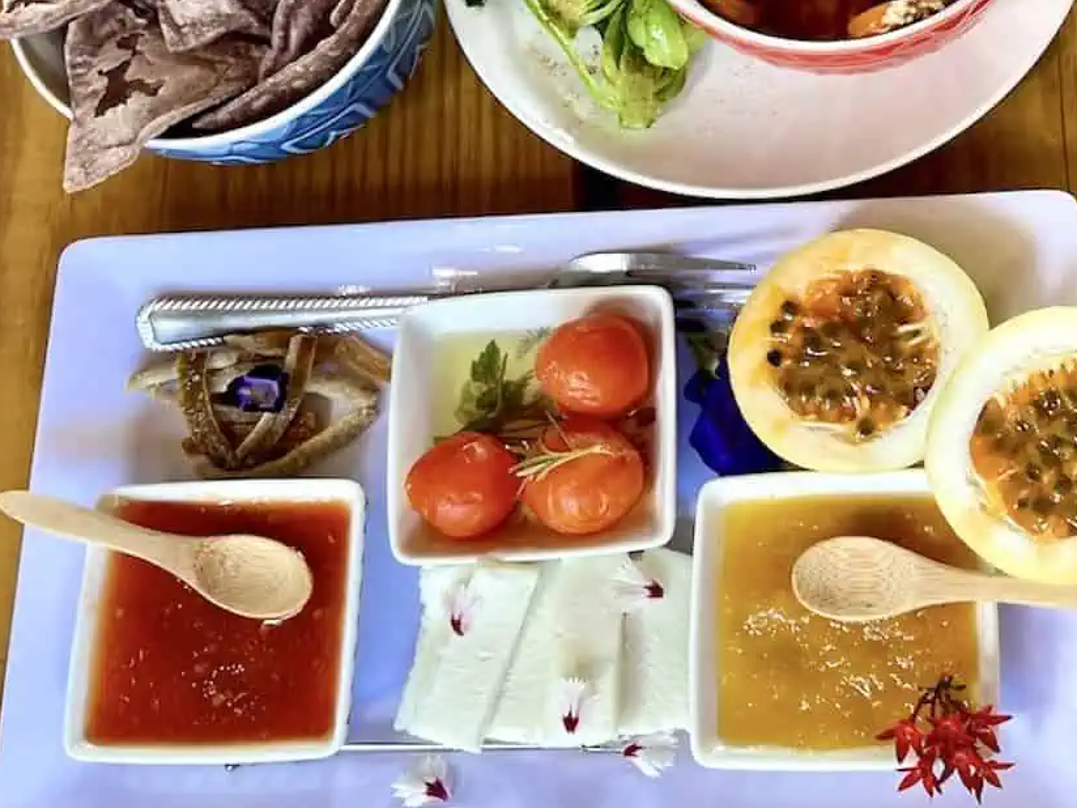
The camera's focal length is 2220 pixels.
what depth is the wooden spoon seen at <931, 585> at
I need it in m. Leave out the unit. 0.622
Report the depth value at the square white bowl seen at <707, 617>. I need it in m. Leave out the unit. 0.637
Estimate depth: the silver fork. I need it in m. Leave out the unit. 0.684
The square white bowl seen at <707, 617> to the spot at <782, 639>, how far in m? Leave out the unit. 0.023
